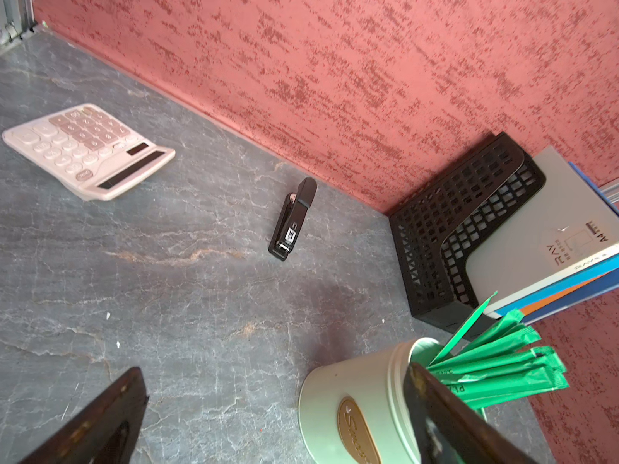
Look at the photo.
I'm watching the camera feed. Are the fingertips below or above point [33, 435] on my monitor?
above
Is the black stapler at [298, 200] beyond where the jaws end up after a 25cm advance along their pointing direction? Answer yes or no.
yes
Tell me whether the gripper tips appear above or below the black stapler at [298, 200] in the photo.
below
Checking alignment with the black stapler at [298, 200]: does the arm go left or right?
right
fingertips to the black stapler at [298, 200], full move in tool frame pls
right 4.2cm / down 6.7cm / forward 34.7cm
